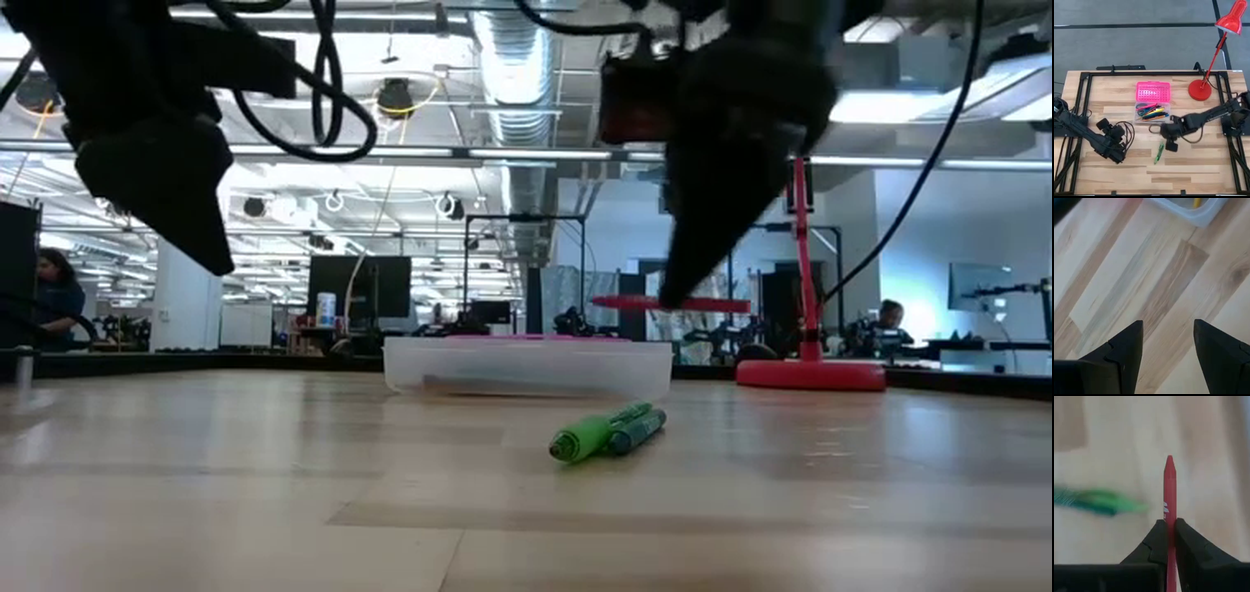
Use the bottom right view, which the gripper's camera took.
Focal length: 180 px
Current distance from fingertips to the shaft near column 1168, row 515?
Around 1.2 cm

